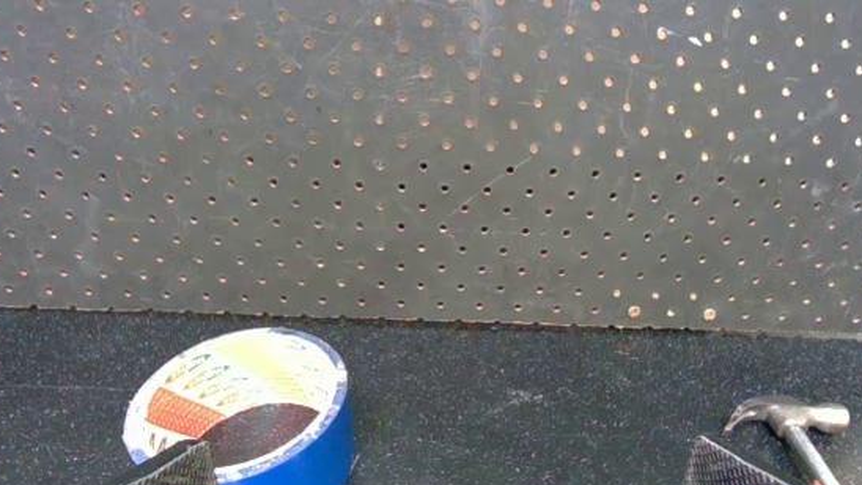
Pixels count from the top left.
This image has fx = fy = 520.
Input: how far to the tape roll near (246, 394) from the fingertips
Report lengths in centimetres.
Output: approx 20 cm
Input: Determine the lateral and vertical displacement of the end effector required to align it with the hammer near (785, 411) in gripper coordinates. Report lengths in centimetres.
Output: You'd move 17 cm to the right and 11 cm down.
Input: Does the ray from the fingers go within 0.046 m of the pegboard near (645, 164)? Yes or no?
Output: no
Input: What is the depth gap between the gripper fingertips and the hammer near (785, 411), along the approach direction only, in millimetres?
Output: Something like 139 mm.
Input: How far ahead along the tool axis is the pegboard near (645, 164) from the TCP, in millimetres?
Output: Around 230 mm forward.
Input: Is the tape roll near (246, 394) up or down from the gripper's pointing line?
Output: Move down.
